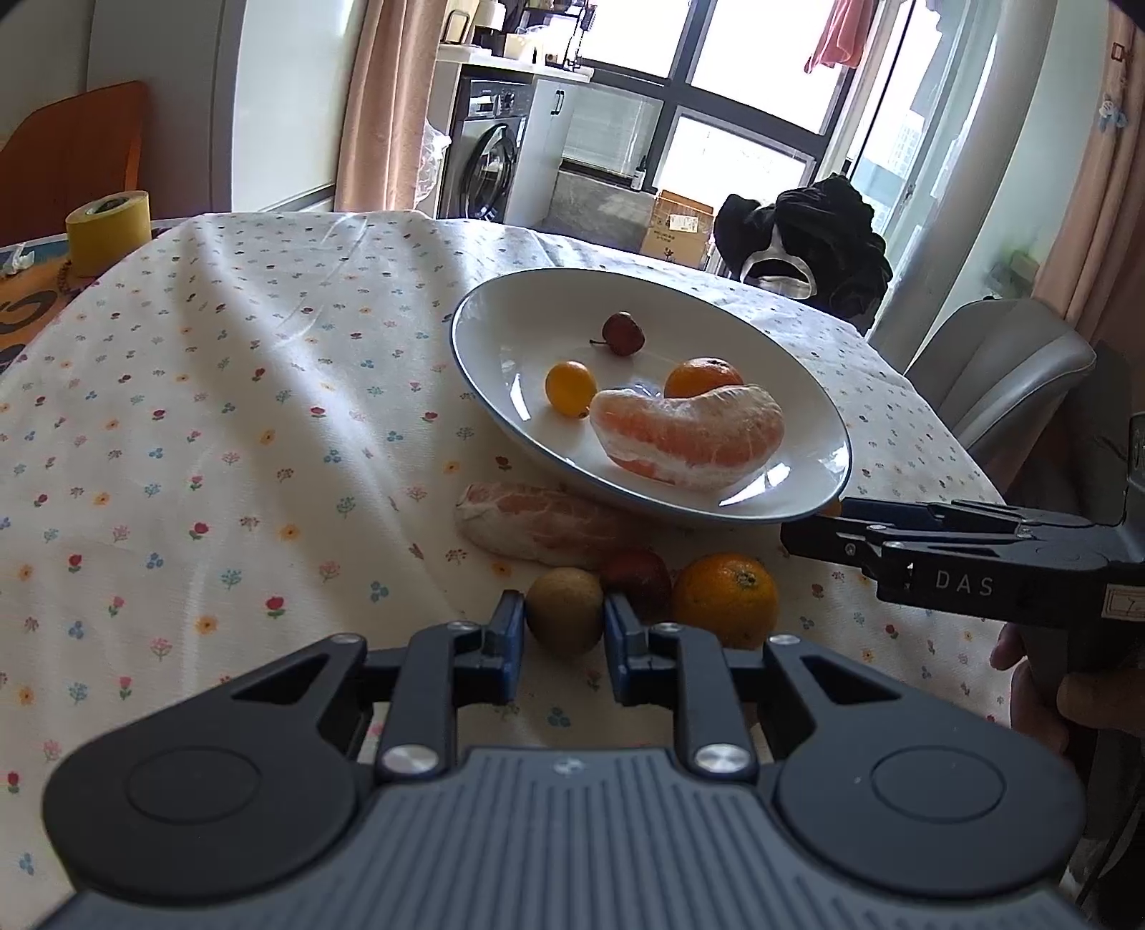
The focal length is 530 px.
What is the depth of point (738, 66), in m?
1.93
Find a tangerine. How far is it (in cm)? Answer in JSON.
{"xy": [698, 375], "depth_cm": 25.0}
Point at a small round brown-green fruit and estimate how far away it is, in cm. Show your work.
Pixel: (566, 599)
Endpoints: (564, 568), (564, 658)
Span in pixels = 658 - 568 = 90 px
Actual span ~ 2.6 cm
Distance = focal length * actual span / span in pixels = 530 * 2.6 / 90 = 15.3 cm
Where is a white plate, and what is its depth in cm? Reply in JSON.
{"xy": [527, 321], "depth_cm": 28.1}
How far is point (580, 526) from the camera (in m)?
0.18
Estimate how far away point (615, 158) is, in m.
2.44
